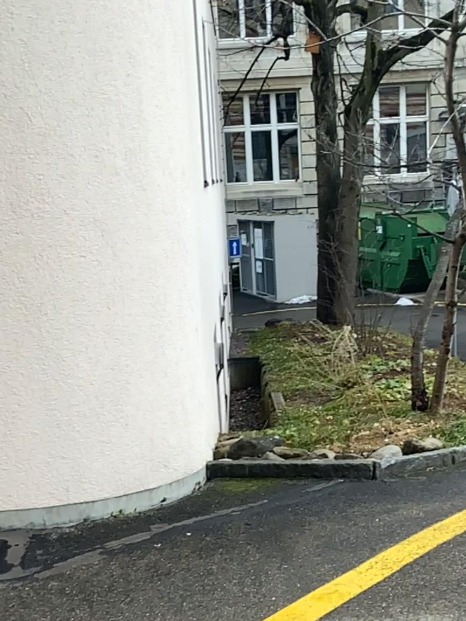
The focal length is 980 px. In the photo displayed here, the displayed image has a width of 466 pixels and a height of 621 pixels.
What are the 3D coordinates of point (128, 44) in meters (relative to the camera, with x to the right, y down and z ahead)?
(-0.49, -1.25, 4.68)

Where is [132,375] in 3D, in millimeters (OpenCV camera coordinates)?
(-488, 320, 4806)

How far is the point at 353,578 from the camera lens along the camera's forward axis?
3841 mm

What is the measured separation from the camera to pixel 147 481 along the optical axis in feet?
16.0

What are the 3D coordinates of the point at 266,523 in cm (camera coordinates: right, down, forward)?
(16, 99, 450)

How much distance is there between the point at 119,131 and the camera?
4679mm

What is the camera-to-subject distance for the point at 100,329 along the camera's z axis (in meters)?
4.64

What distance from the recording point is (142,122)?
4.80 metres

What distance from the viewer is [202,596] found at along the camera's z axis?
3.70 m

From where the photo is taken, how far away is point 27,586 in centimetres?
384

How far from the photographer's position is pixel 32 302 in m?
4.42

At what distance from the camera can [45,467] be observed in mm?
4528
